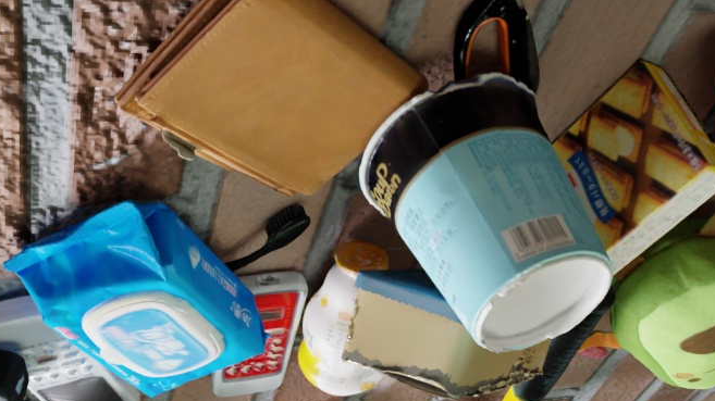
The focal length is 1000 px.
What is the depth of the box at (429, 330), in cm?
63.9
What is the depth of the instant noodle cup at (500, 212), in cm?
53.4
